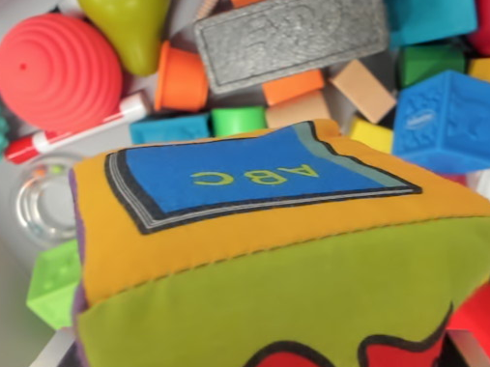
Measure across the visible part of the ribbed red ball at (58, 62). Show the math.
Real size ≈ 8.2 cm
Edges: (56, 13), (61, 135)
Apparent size = sqrt((61 - 56)^2 + (135 - 13)^2) = 122 px
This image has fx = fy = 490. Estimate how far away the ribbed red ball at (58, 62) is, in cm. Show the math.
Depth = focal length * real size / apparent size = 490 * 8.2 / 122 = 32.9 cm
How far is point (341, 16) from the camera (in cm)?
31.8
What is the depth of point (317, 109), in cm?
36.9
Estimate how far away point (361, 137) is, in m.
0.373
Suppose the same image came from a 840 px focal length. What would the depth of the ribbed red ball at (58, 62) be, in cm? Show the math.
Depth = focal length * real size / apparent size = 840 * 8.2 / 122 = 56.5 cm
